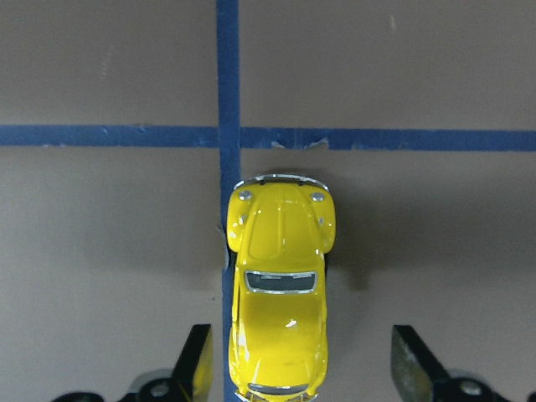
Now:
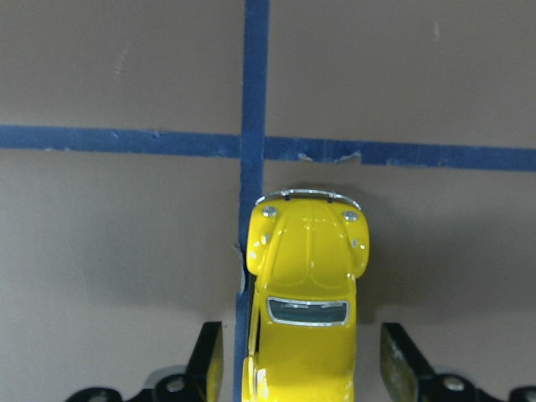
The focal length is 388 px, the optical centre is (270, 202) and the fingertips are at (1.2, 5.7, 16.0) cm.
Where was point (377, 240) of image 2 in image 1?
[347, 215]
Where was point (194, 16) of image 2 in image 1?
[170, 19]
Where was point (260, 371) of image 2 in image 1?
[241, 337]
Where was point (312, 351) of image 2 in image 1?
[286, 315]
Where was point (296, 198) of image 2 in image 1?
[270, 182]
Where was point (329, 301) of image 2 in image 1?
[299, 272]
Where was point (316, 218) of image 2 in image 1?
[286, 200]
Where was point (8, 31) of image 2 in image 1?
[2, 39]
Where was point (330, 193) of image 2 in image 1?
[300, 177]
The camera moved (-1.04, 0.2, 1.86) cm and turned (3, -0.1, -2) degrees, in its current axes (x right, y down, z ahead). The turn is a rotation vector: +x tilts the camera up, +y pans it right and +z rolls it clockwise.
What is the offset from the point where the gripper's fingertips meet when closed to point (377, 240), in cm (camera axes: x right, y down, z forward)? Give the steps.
Same point in image 1: (347, 215)
Lens distortion: small
Without the rotation = (347, 215) rotated by (-3, 0.1, 2) degrees = (347, 238)
Disparity in x = 347 - 377 = -30 px
Pixels from centre = 347 - 270 = 77 px
Depth = (focal length · move right - pixels from centre · move ahead) / disparity = (388 · (-1.04) - 77 · 1.86) / (-30) = (-403.52 - 143.22) / (-30) = -546.74 / (-30) = 18.2 cm
Right of the camera = (x - centre x) · depth / focal length = (377 - 270) · 18.2 / 388 = 5.0 cm
Down from the camera = (y - centre y) · depth / focal length = (240 - 202) · 18.2 / 388 = 1.8 cm
Offset = (right, down, depth) - fingertips = (5.0, 1.8, 18.2) - (1.2, 5.7, 16.0) = (3.8, -3.9, 2.2) cm
Would the fingertips close on that exact spot? no
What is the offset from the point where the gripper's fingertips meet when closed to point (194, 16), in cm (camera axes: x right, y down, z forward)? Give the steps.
Same point in image 1: (170, 19)
Lens distortion: small
Without the rotation = (170, 19) rotated by (-3, 0.1, 2) degrees = (179, 40)
Disparity in y = 40 - 16 = 24 px
Pixels from centre = 40 - 202 = -162 px
Depth = (focal length · move down - pixels from centre · move ahead) / disparity = (388 · 0.2 - (-162) · 1.86) / 24 = (77.6 - (-301.32)) / 24 = 378.92 / 24 = 15.8 cm
Right of the camera = (x - centre x) · depth / focal length = (194 - 270) · 15.8 / 388 = -3.1 cm
Down from the camera = (y - centre y) · depth / focal length = (16 - 202) · 15.8 / 388 = -7.6 cm
Offset = (right, down, depth) - fingertips = (-3.1, -7.6, 15.8) - (1.2, 5.7, 16.0) = (-4.3, -13.3, -0.2) cm
Would the fingertips close on that exact spot? no
